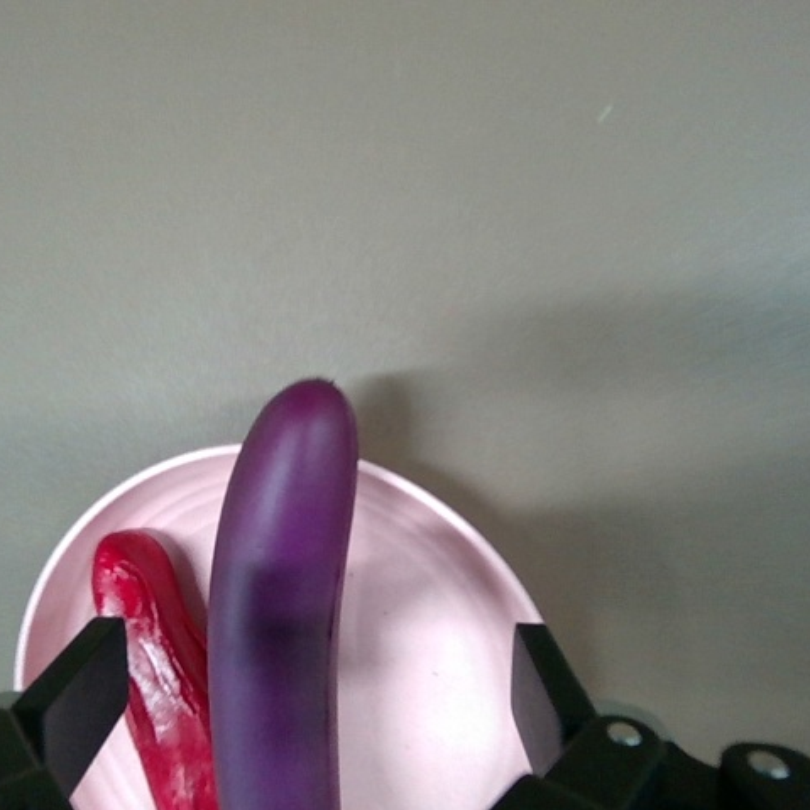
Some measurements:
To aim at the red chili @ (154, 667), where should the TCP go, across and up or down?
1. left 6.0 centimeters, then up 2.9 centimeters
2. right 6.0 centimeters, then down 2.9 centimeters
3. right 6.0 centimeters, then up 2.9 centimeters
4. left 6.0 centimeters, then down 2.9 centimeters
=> 4
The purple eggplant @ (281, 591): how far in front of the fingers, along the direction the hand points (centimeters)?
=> 0.7 centimeters
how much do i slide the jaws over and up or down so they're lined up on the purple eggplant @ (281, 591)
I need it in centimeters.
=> left 1.1 centimeters, then up 1.6 centimeters
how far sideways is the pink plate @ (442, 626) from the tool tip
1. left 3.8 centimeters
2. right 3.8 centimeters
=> 2
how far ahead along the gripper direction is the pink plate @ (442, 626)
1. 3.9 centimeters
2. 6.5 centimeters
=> 2
